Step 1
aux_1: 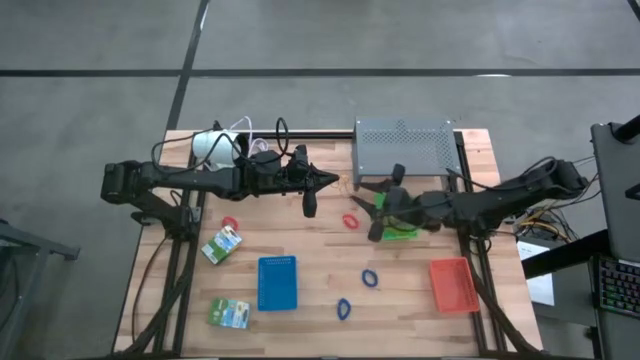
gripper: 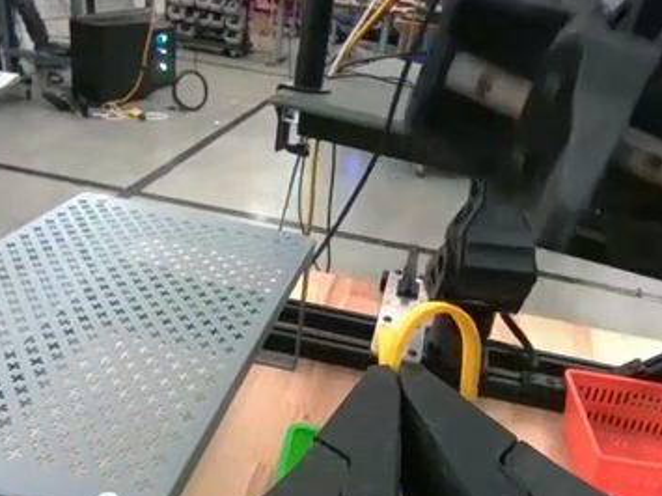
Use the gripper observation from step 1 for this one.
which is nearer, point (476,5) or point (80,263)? point (476,5)
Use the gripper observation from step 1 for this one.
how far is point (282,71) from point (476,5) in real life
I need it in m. 5.461 m
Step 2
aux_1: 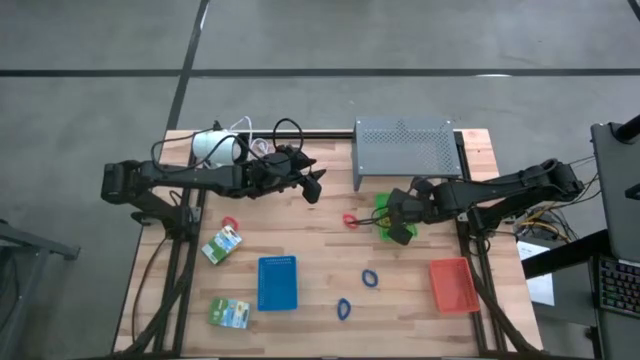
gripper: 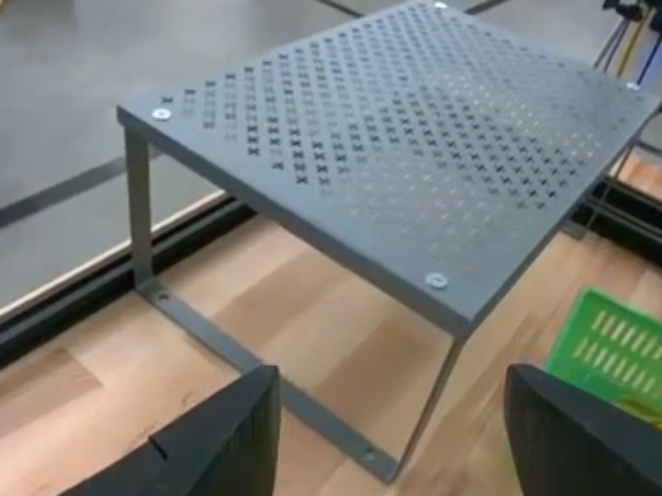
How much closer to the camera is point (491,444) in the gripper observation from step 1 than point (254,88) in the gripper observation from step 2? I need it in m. 0.277 m
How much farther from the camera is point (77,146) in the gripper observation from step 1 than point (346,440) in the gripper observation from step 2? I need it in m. 3.063 m
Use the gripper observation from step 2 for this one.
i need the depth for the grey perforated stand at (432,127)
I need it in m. 0.349 m
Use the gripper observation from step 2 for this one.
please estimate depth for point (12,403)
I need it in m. 0.325 m
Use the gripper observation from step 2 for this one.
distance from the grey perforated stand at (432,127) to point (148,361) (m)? 0.216 m
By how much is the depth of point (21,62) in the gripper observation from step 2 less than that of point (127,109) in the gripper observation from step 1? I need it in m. 1.742 m
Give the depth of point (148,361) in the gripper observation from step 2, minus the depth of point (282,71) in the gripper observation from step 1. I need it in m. -5.073 m
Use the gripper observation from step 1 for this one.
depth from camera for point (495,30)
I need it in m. 0.196 m
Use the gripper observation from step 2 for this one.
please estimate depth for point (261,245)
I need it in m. 0.453 m
